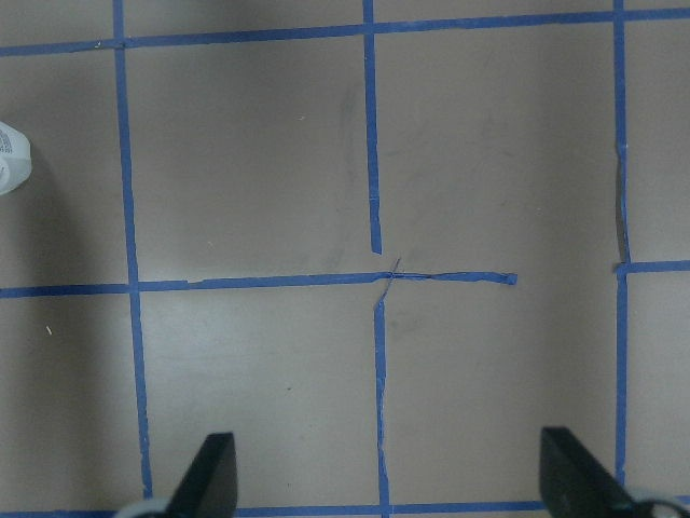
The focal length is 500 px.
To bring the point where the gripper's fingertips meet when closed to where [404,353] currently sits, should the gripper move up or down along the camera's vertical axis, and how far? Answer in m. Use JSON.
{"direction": "down", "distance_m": 0.035}

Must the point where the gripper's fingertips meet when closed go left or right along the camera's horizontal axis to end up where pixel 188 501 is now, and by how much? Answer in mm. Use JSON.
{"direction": "left", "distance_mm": 47}

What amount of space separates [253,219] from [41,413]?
30.0cm

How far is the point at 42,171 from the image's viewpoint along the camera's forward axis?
49.6cm

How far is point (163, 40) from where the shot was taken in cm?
48.2

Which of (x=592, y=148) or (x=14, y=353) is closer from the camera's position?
(x=592, y=148)

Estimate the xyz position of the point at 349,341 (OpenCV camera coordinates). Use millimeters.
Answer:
(3, 81, 501)

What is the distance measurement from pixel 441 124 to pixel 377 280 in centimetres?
16.2

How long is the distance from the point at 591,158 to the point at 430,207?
0.526 ft

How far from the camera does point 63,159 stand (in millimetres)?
494

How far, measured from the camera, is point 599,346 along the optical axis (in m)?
0.495

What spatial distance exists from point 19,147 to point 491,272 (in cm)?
46.7

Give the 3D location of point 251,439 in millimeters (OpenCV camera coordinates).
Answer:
(-97, 183, 512)

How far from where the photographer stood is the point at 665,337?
0.492m

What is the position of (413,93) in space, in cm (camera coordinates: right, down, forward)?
(6.4, -16.0, 48.0)

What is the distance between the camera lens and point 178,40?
0.482 meters

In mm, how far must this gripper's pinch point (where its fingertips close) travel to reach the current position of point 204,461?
59

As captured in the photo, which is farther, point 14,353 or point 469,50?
point 14,353

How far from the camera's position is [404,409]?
0.505 m

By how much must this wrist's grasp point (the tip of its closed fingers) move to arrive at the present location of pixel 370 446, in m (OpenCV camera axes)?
(0.012, 0.131, 0.349)

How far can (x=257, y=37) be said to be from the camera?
48.0 cm

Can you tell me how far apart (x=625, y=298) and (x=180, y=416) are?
1.511ft

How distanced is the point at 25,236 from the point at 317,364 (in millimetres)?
320

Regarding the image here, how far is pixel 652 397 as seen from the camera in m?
0.497
